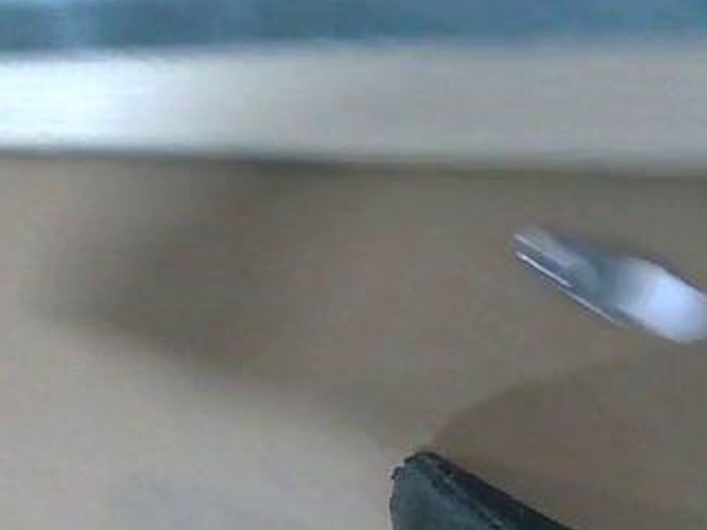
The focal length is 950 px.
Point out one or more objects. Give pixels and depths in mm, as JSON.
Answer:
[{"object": "backing board", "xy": [132, 401], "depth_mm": 172}]

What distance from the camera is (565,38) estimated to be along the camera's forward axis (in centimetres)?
14.8

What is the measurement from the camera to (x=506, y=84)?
134 mm

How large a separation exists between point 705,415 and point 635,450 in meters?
0.01

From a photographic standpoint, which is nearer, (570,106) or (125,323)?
(570,106)

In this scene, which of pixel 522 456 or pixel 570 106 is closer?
pixel 570 106

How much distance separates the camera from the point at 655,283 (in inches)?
5.69

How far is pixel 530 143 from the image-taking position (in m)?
0.14

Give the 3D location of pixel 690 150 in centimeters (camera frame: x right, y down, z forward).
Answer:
(4.0, -1.4, 13.0)

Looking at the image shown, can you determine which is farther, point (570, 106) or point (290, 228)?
point (290, 228)

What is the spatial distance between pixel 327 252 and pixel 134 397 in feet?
0.15

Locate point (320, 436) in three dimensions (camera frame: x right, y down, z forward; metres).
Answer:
(-0.006, 0.029, 0.163)

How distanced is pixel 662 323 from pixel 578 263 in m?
0.01

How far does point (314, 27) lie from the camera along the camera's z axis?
158 mm

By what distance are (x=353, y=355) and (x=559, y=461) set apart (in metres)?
0.04

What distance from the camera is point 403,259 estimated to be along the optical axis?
0.15 meters

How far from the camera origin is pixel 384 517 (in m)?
0.16

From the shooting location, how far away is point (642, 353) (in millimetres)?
147
